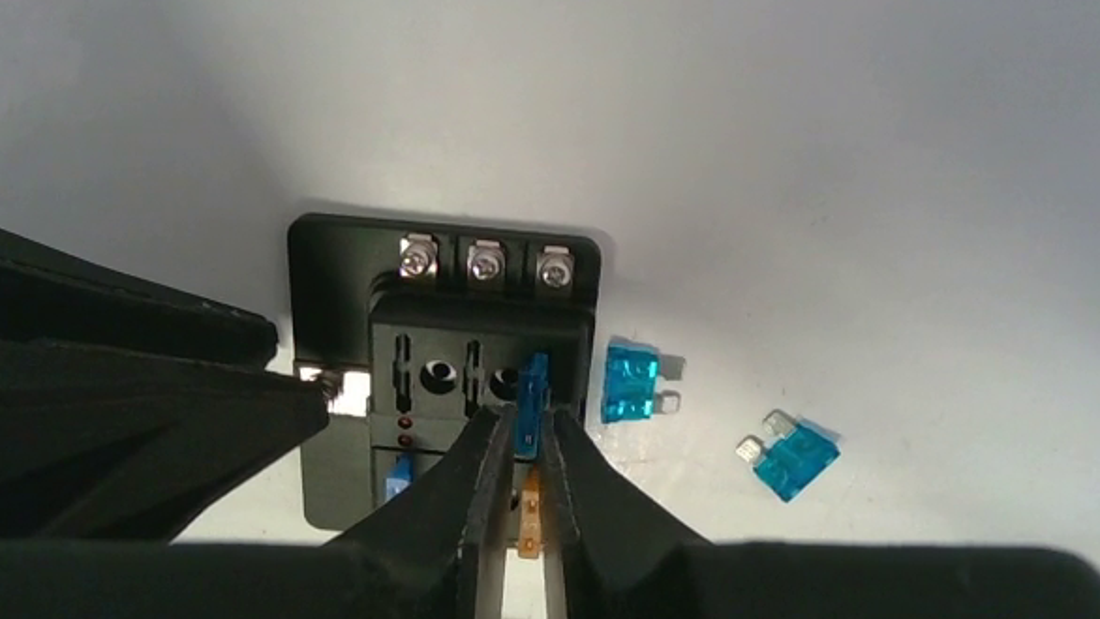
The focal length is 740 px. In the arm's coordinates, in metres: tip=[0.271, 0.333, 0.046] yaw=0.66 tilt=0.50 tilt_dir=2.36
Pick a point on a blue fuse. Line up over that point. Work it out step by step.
Blue fuse: pixel (798, 458)
Spot straight below the gripper: (511, 418)
Error right in the picture ≈ 0.066 m
Error up in the picture ≈ -0.022 m
Picture right, in the arm's axes = (cos(yaw), sin(yaw)) = (cos(0.66), sin(0.66)) = (0.790, 0.613)
Picture up, in the arm's axes = (-sin(yaw), cos(yaw)) = (-0.613, 0.790)
Move = error right · picture right + error up · picture up = 0.066 · (0.790, 0.613) + (-0.022) · (-0.613, 0.790) = (0.066, 0.023) m
Goal = tip + move = (0.271, 0.333) + (0.066, 0.023) = (0.337, 0.356) m
Length of the move = √(0.066² + 0.023²) = 0.070 m
Lined up before moving (within 0.02 m)? 0.070 ≥ 0.02, so no
